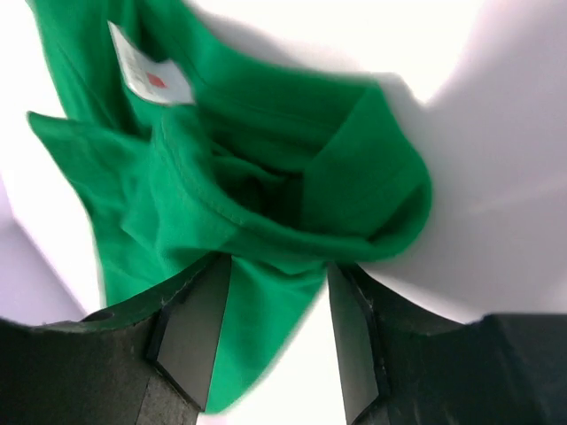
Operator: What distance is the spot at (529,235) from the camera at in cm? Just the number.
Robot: 9.6
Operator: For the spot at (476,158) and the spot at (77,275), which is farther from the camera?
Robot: spot at (77,275)
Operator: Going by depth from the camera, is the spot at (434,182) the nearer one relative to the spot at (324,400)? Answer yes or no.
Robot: Yes
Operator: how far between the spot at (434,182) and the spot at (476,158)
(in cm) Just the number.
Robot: 1.4
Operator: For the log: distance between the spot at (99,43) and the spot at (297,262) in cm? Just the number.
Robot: 14.0
